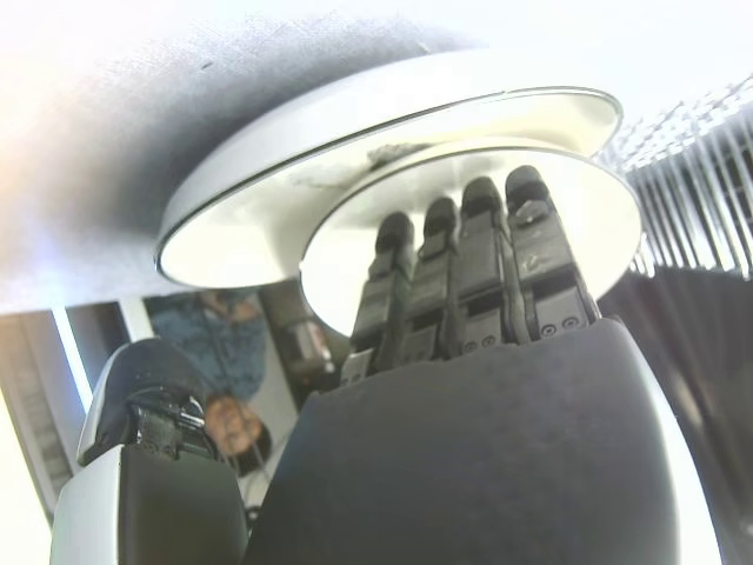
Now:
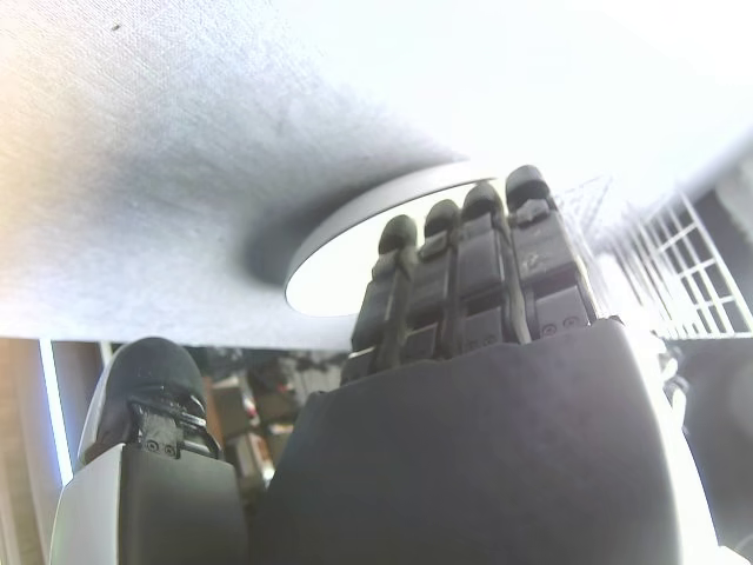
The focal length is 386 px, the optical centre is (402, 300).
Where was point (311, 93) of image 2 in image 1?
out of view
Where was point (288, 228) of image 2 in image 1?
[165, 193]
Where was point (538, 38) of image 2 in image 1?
out of view
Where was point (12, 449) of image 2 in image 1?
[27, 383]
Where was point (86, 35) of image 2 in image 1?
out of view
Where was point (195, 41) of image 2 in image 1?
out of view
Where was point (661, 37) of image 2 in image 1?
out of view
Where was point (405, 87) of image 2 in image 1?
out of view
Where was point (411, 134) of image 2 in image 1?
[294, 23]
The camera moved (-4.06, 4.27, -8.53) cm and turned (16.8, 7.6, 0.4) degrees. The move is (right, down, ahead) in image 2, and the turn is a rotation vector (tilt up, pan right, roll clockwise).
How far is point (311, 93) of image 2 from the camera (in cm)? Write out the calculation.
In image 1: out of view, so can't triangulate
Depth: about 13.8 cm
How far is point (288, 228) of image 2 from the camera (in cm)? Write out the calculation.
In image 1: (165, 193)
Lens distortion: small
With the camera's turn undone = (165, 193) rotated by (-16.8, -7.6, -0.4) degrees = (98, 306)
Disparity in x = 98 - 288 = -190 px
Pixels from centre = 98 - 402 = -304 px
Depth = (focal length * move right - pixels from centre * move ahead) / disparity = (386 * (-4.06) - (-304) * (-8.53)) / (-190) = (-1567.16 - 2593.12) / (-190) = -4160.28 / (-190) = 21.9 cm
